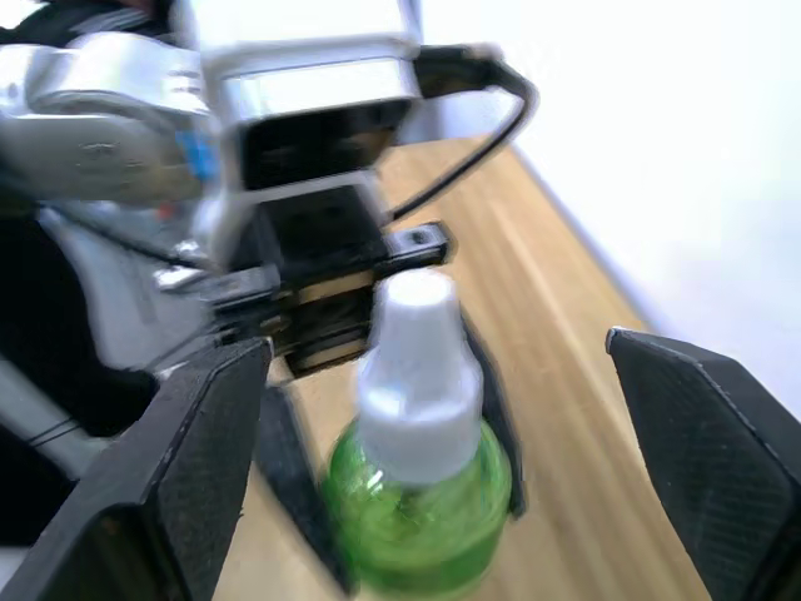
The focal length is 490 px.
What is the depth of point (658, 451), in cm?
8.4
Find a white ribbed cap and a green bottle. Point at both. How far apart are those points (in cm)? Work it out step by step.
White ribbed cap: at (418, 378), depth ≈ 9.5 cm
Green bottle: at (418, 476), depth ≈ 10.4 cm
Difference in the image plane ≈ 2.2 cm
Depth difference = 10.4 − 9.5 = 0.9 cm
Distance = √(difference in the image plane² + depth difference²) = √(2.2² + 0.9²) = 2.4 cm
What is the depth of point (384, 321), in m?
0.094
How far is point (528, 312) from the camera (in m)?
0.355
